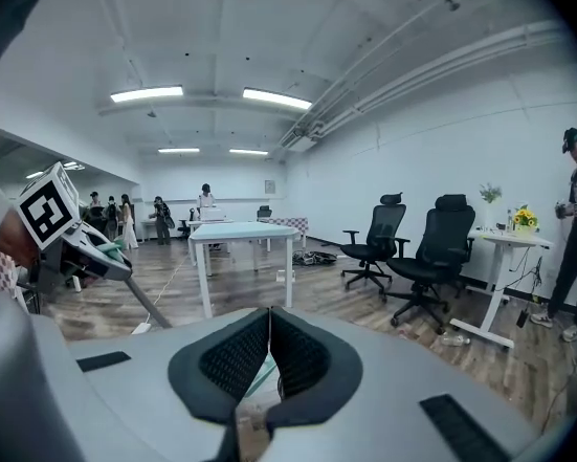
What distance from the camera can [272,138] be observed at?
4.783 meters

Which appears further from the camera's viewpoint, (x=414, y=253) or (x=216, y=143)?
(x=216, y=143)

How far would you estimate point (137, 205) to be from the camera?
3.957m

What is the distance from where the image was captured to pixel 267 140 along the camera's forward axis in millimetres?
4908

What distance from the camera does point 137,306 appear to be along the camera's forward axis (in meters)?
1.100

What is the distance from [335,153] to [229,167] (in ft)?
12.100

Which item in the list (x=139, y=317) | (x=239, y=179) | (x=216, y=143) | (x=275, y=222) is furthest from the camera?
(x=239, y=179)

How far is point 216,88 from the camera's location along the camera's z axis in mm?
2327

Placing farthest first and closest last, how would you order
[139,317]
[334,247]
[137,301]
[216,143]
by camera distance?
[216,143]
[334,247]
[137,301]
[139,317]

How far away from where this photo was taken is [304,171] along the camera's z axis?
513.6 centimetres

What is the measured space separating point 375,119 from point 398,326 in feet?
11.408

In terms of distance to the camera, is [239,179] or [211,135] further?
[239,179]

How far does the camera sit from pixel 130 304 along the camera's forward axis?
109.0 cm

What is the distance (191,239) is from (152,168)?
5552mm

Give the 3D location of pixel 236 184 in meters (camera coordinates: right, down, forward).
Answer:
(-1.910, -1.709, 5.470)

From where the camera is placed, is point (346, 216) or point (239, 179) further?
point (239, 179)

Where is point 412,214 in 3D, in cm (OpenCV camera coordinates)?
(204.9, -26.7, 230.0)

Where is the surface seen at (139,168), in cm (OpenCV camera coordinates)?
(-503.4, -218.1, 381.3)

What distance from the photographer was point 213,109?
2.713 meters

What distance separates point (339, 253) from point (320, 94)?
3.573 metres

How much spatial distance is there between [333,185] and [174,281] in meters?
3.979

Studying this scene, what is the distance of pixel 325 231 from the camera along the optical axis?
14.491 ft

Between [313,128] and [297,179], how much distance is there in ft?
7.111
